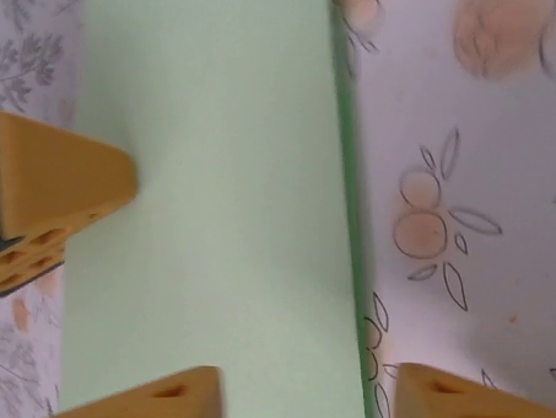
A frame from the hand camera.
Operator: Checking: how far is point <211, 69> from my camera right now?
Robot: 14.1cm.
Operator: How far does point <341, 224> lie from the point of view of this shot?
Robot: 11.8cm.
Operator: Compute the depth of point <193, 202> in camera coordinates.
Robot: 14.9cm.
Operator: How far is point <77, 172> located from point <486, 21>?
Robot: 11.4cm.
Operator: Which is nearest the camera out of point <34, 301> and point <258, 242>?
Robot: Point <258, 242>.
